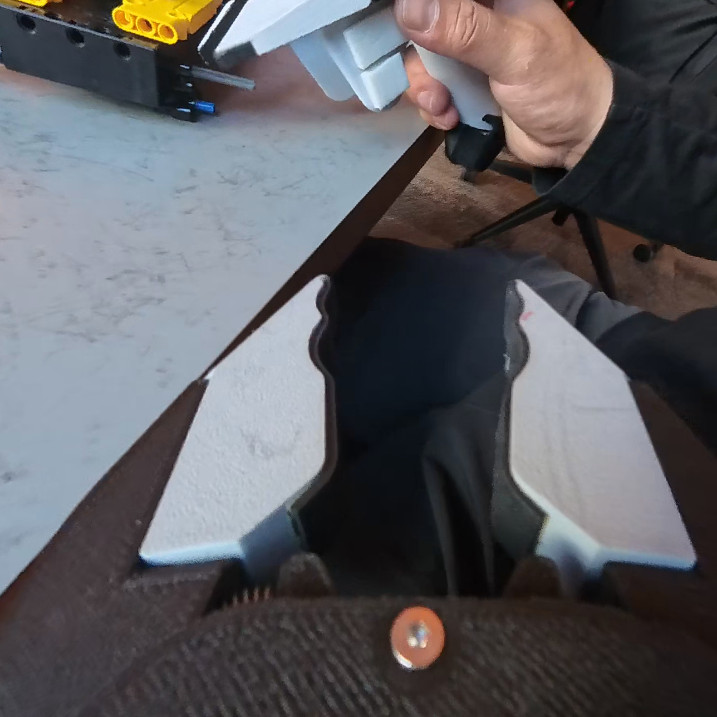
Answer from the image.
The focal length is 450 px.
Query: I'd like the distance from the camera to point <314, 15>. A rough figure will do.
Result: 17 cm
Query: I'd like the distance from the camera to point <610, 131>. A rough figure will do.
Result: 21 cm
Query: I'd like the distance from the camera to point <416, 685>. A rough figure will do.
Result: 5 cm
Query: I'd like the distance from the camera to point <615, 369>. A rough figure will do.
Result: 9 cm
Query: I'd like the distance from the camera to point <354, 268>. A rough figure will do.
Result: 26 cm
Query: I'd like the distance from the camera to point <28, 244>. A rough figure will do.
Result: 17 cm
